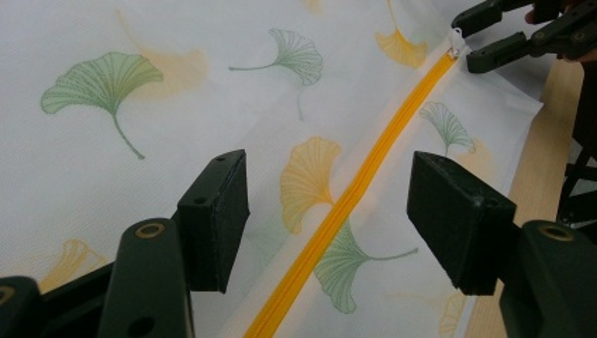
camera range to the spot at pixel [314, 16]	0.22 meters
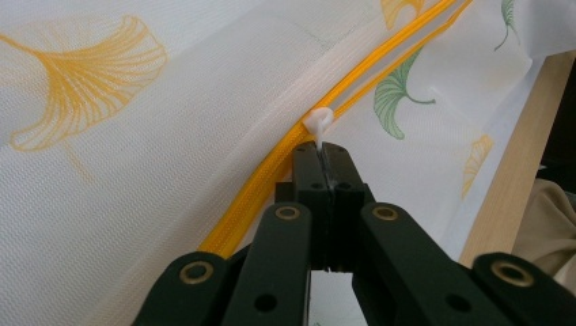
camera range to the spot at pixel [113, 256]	0.09 meters
